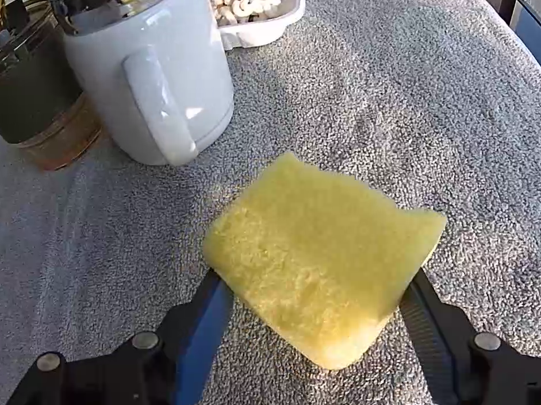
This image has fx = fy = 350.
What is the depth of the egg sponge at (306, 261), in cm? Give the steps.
Actual size ≈ 5.5 cm
Endpoints: (267, 323), (359, 181)
Size in the image = √((359 − 267)² + (323 − 181)²) = 169 px
Depth = focal length × actual size / size in the image = 350 × 5.5 / 169 = 11.4 cm
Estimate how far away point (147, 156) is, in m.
0.196
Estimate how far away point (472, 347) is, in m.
0.073
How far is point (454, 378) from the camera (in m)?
0.067
